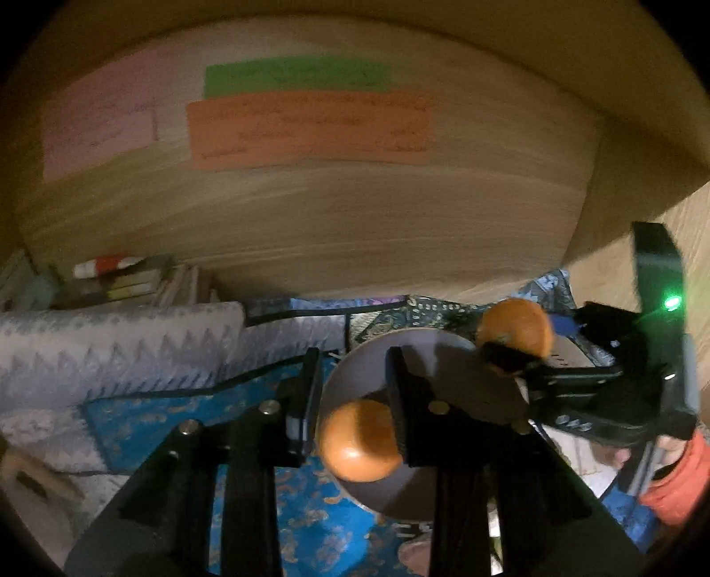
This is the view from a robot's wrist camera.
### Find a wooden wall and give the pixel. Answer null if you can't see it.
(311, 213)

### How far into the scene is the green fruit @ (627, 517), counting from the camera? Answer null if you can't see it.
null

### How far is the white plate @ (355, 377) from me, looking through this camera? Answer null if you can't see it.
10.2 inches.

